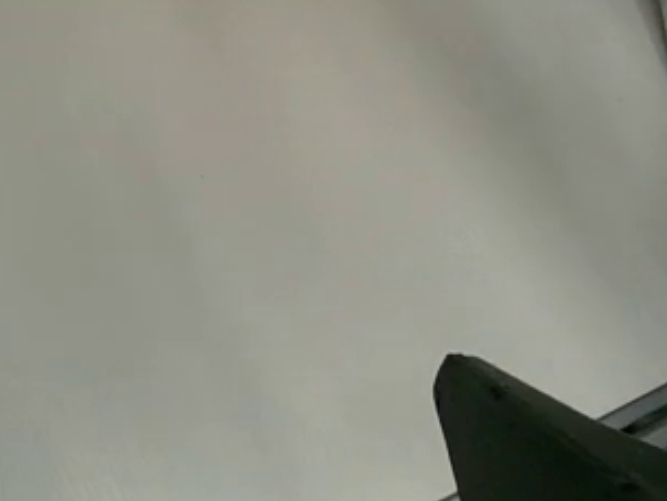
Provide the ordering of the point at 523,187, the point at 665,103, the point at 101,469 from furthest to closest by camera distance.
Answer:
1. the point at 665,103
2. the point at 523,187
3. the point at 101,469

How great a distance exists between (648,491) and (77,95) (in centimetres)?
42.5

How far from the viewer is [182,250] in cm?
45.7

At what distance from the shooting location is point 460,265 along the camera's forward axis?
1.750 ft

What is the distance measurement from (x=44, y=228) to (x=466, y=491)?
1.105ft

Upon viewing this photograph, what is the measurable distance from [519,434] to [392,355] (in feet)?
1.23

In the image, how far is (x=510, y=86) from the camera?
1.990 feet

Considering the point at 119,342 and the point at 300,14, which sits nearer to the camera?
the point at 119,342

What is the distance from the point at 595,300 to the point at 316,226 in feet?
0.64

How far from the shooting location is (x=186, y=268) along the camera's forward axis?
1.490 ft

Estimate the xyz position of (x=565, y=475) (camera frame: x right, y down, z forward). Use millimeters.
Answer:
(27, 26, 104)

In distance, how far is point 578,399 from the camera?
535 mm

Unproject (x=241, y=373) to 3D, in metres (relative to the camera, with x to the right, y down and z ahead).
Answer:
(-0.049, 0.064, 0.447)

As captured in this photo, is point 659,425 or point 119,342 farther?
point 659,425

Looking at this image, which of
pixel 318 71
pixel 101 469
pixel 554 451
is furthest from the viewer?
pixel 318 71

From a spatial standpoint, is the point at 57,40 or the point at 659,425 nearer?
the point at 57,40

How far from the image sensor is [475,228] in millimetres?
549

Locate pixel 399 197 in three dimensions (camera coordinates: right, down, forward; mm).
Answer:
(38, -32, 532)

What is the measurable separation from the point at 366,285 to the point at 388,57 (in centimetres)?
16.2

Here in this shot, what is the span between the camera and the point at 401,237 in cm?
52.2

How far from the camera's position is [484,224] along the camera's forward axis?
1.812ft

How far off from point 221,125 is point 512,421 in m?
0.40

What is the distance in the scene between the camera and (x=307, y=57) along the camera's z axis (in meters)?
0.54
